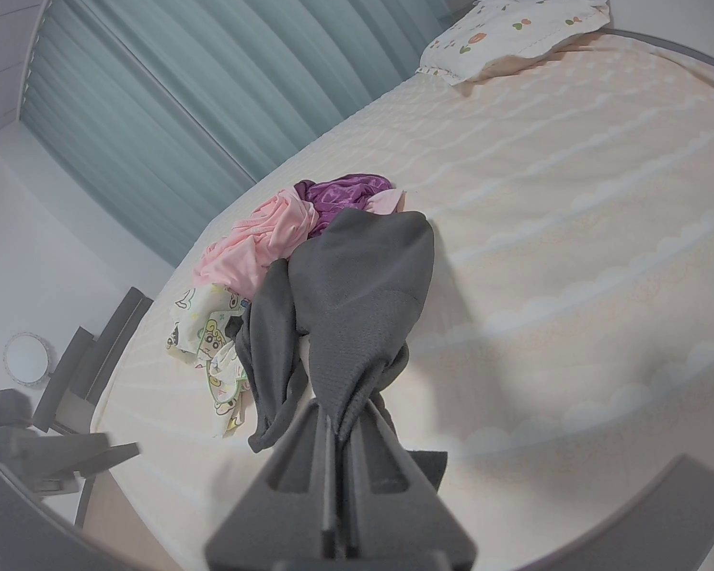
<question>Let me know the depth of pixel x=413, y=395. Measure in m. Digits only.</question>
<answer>0.174</answer>
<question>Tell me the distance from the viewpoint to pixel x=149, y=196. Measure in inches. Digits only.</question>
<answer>66.8</answer>
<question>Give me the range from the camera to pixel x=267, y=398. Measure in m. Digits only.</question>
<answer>0.225</answer>
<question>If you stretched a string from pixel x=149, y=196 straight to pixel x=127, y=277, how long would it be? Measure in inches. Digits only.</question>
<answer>35.0</answer>
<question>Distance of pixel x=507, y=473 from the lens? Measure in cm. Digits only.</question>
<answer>11.2</answer>
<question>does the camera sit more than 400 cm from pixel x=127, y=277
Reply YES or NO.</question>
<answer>NO.</answer>
